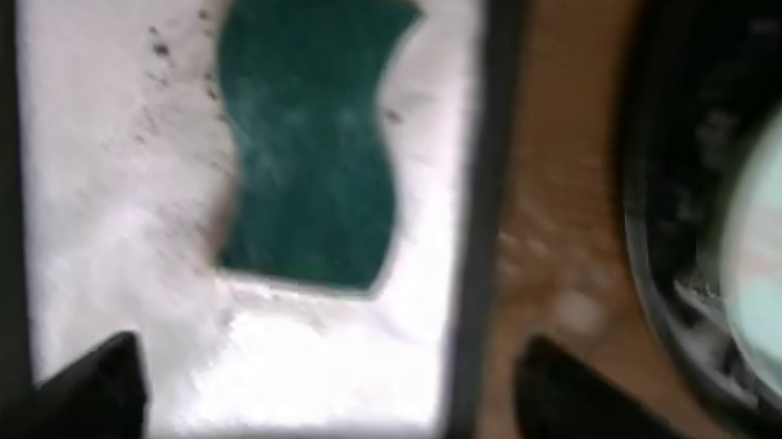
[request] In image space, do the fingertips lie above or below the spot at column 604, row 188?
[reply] In the photo, the fingertips are below the spot at column 604, row 188.
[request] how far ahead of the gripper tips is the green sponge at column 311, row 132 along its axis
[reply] I'd say 4.9 in.
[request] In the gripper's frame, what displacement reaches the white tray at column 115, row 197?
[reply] The gripper should go 3.3 in to the left, 1.5 in down and 4.8 in forward.
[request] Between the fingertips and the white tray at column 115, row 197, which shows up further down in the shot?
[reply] In the shot, the fingertips appear further down.
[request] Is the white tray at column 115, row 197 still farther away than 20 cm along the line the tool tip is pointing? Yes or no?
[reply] No.
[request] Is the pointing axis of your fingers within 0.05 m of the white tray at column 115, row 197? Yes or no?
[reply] No.
